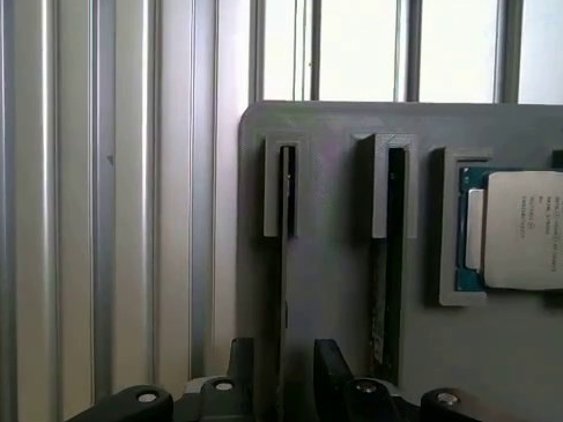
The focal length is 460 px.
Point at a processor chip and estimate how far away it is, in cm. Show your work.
Pixel: (538, 211)
Edge pixels: (534, 289), (540, 171)
Apparent size = sqrt((540 - 534)^2 + (289 - 171)^2) = 118 px
Real size ≈ 4.2 cm
Distance from the camera = focal length * real size / apparent size = 460 * 4.2 / 118 = 16.4 cm
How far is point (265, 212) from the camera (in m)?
0.15
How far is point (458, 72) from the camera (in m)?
0.18
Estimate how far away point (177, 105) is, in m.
0.18
